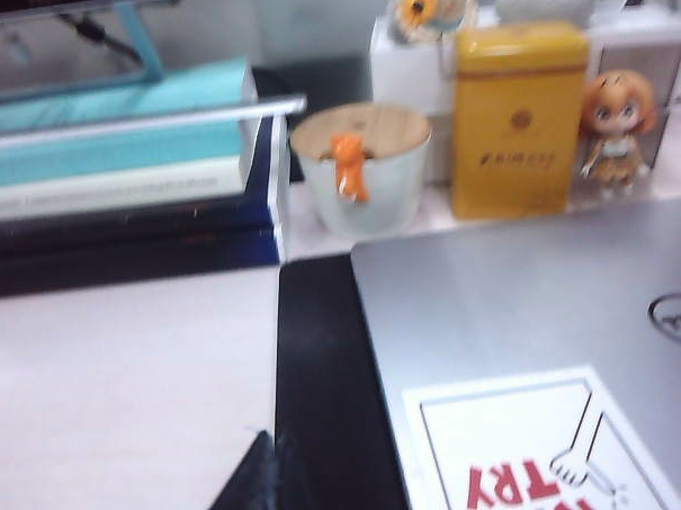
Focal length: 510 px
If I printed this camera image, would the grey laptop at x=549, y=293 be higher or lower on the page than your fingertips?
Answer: Higher.
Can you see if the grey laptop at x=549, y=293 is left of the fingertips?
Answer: No.
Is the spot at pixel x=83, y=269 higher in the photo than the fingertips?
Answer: Yes.
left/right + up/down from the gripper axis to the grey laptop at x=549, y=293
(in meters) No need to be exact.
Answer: Right 0.13 meters and down 0.10 meters.
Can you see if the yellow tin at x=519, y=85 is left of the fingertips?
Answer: No.
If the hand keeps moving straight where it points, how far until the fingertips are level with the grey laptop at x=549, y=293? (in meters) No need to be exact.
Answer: About 0.18 meters.
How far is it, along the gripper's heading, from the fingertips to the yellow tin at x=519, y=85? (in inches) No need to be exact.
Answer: About 12 inches.
